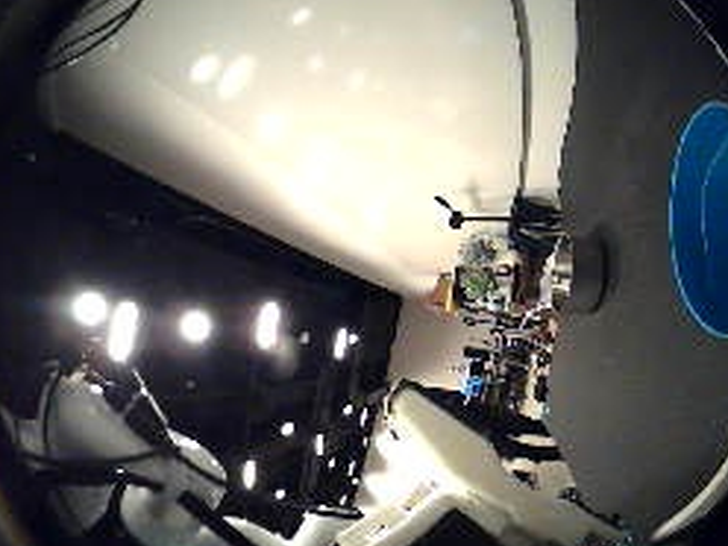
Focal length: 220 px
<question>depth check: the spot at 565,118 vs the spot at 388,245, which is farther</question>
<answer>spot at 388,245</answer>
<question>depth check: the spot at 438,154 vs the spot at 573,383, which is farther</question>
<answer>spot at 438,154</answer>
<question>depth check: the spot at 248,268 vs the spot at 556,148, which is farther</question>
<answer>spot at 248,268</answer>
<question>Straight-line distance, the spot at 556,148 to the spot at 565,118? Use inches. Number only.</question>
<answer>6.1</answer>
<question>Say whether the spot at 271,415 is located less than 320 inches from the camera that shot this. (Y/N)</question>
<answer>Y.</answer>
